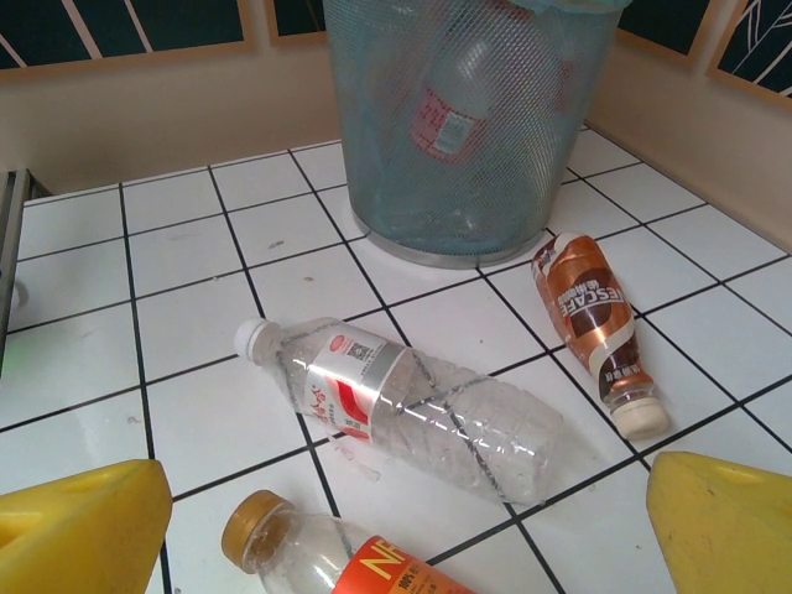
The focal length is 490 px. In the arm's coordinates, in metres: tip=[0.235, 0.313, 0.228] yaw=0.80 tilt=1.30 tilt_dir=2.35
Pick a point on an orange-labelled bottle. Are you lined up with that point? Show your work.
Orange-labelled bottle: pixel (340, 563)
Spot straight below the gripper: below the image
Gap right in the image: about -0.025 m
Gap up in the image: about 0.046 m
Image right, in the arm's axes = (cos(yaw), sin(yaw)) = (cos(0.80), sin(0.80)) = (0.697, 0.717)
Image up, in the arm's axes = (-sin(yaw), cos(yaw)) = (-0.717, 0.697)
Move = gap right * image right + gap up * image up = -0.025 * (0.697, 0.717) + 0.046 * (-0.717, 0.697) = (-0.050, 0.014) m
Target = tip + move = (0.235, 0.313) + (-0.050, 0.014) = (0.185, 0.327) m
Length of the move = sqrt((-0.050)^2 + 0.014^2) = 0.052 m
Lined up (within 0.02 m)? 0.052 >= 0.02, so no
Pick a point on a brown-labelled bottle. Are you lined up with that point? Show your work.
Brown-labelled bottle: pixel (593, 311)
Spot straight below the gripper: below the image
Gap right in the image: about 0.148 m
Gap up in the image: about 0.212 m
Image right, in the arm's axes = (cos(yaw), sin(yaw)) = (cos(0.80), sin(0.80)) = (0.697, 0.717)
Image up, in the arm's axes = (-sin(yaw), cos(yaw)) = (-0.717, 0.697)
Move = gap right * image right + gap up * image up = 0.148 * (0.697, 0.717) + 0.212 * (-0.717, 0.697) = (-0.049, 0.254) m
Target = tip + move = (0.235, 0.313) + (-0.049, 0.254) = (0.186, 0.567) m
Length of the move = sqrt((-0.049)^2 + 0.254^2) = 0.259 m
Lined up (within 0.02 m)? 0.259 >= 0.02, so no
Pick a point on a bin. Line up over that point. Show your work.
Bin: pixel (446, 104)
Spot straight below the gripper: below the image
Gap right in the image: about 0.037 m
Gap up in the image: about 0.305 m
Image right, in the arm's axes = (cos(yaw), sin(yaw)) = (cos(0.80), sin(0.80)) = (0.697, 0.717)
Image up, in the arm's axes = (-sin(yaw), cos(yaw)) = (-0.717, 0.697)
Move = gap right * image right + gap up * image up = 0.037 * (0.697, 0.717) + 0.305 * (-0.717, 0.697) = (-0.193, 0.239) m
Target = tip + move = (0.235, 0.313) + (-0.193, 0.239) = (0.042, 0.552) m
Length of the move = sqrt((-0.193)^2 + 0.239^2) = 0.307 m
Lined up already (within 0.02 m)? 0.307 >= 0.02, so no
